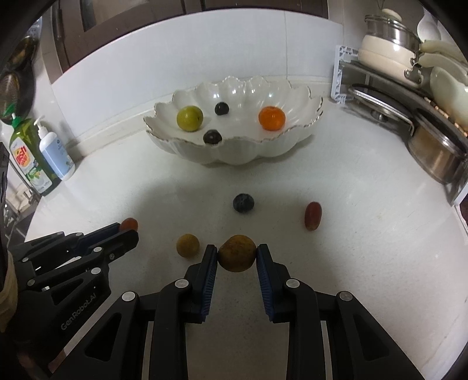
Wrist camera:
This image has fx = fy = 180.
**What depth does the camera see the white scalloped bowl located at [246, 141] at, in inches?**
6.5 in.

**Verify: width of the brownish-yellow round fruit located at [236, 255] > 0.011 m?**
Yes.

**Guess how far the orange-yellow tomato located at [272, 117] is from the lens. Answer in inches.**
10.3 in.

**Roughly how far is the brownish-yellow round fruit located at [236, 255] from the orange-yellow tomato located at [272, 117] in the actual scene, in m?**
0.229 m.

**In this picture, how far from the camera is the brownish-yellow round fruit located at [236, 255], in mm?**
113 mm.

